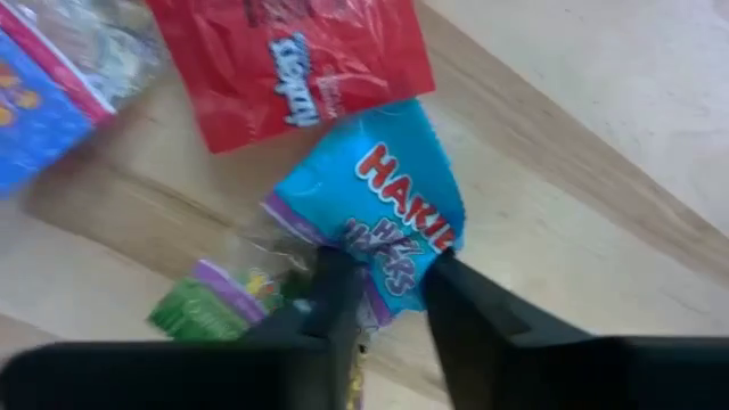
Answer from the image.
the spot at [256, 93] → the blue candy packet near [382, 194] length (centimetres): 3.6
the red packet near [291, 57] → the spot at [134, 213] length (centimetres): 5.6
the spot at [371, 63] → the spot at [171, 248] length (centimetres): 6.9
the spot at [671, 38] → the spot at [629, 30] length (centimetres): 1.2
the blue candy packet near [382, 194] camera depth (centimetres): 8.9
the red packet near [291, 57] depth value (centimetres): 8.2
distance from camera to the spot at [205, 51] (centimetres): 8.0
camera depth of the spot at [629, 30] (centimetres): 9.5
